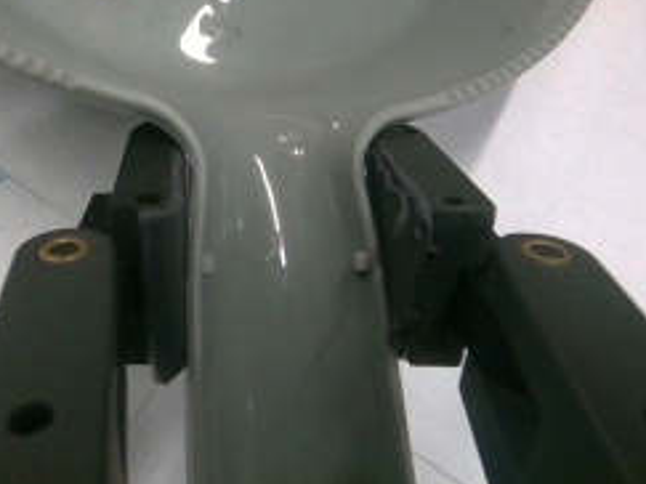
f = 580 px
Tell me the distance from the camera to the point at x=216, y=275. About 8.7cm from the camera.
Tell me the distance from the camera to the point at x=65, y=224. About 11.1cm from the camera.
Tell me the distance from the camera to the point at x=503, y=360. About 7.5cm from the camera.
